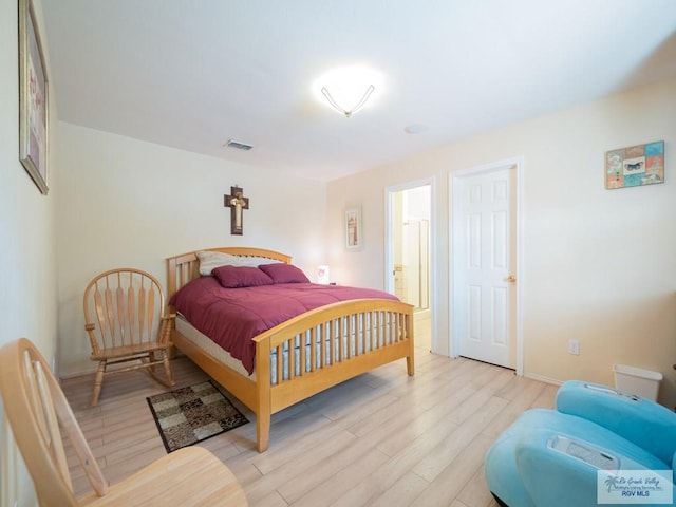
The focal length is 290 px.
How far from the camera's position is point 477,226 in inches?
123

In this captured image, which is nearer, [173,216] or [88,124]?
[88,124]

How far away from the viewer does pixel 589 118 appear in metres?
2.37

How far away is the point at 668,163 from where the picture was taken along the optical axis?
6.77 feet

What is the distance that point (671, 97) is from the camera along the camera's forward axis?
6.74ft

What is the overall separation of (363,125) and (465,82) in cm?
94

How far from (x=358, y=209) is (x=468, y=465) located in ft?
10.8

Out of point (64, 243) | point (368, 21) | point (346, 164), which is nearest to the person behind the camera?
point (368, 21)

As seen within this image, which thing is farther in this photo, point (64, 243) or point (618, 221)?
point (64, 243)

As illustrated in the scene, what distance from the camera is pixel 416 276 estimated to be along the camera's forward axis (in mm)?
5211

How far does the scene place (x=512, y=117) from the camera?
2.64 m

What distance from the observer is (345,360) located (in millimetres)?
2229

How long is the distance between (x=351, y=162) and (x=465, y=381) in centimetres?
285

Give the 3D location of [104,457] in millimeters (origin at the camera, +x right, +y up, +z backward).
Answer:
(-1349, -1178, -1667)

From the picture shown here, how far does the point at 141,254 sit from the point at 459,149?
3639 mm

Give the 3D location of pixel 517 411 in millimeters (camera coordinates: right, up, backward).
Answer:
(1319, -1164, -2131)

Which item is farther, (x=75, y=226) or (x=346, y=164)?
(x=346, y=164)

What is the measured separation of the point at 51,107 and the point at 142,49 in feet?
2.90

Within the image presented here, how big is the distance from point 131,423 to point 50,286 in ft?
3.66

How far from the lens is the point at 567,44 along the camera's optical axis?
5.65ft

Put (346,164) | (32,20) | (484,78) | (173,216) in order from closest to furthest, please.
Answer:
(32,20) → (484,78) → (173,216) → (346,164)

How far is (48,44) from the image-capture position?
1.71m

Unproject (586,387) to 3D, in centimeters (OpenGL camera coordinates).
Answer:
(138, -74, -161)
